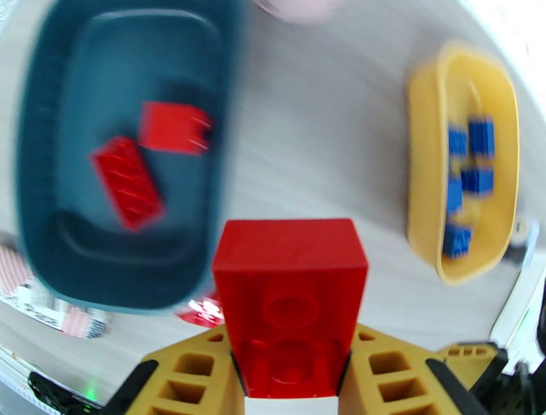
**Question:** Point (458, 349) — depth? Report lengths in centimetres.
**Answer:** It's about 16.5 centimetres away.

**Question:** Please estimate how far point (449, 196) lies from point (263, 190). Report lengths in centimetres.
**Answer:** Close to 20.8 centimetres.

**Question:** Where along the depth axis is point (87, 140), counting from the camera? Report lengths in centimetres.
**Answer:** I'd estimate 19.4 centimetres.

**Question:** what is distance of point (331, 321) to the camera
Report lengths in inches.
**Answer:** Point (331, 321) sits about 2.5 inches away.

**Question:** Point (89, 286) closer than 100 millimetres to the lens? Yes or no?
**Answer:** no

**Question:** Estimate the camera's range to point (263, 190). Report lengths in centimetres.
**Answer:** I'd say 24.6 centimetres.

